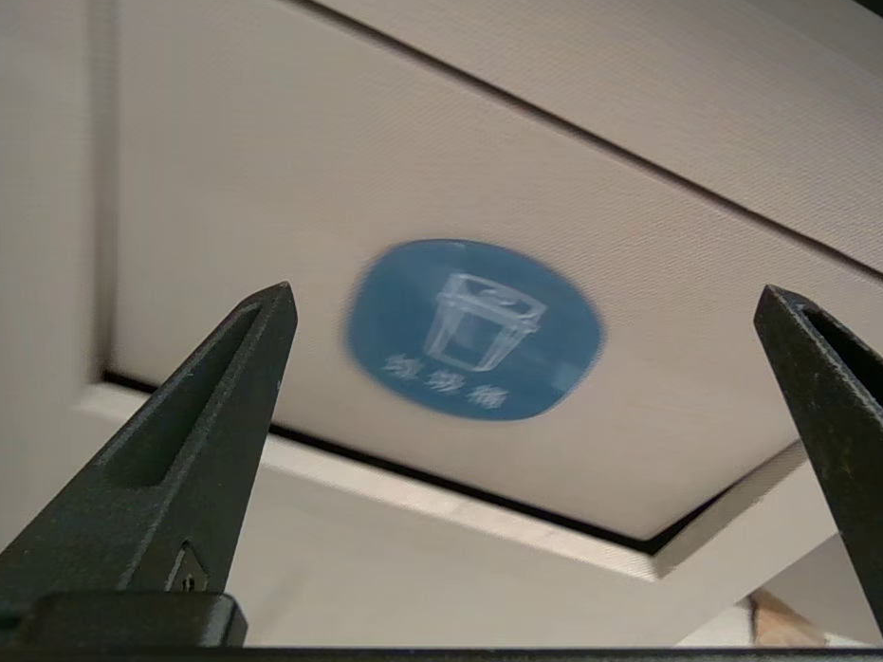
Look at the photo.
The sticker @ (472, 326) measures 92 millimeters across.
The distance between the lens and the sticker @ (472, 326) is 223 millimeters.
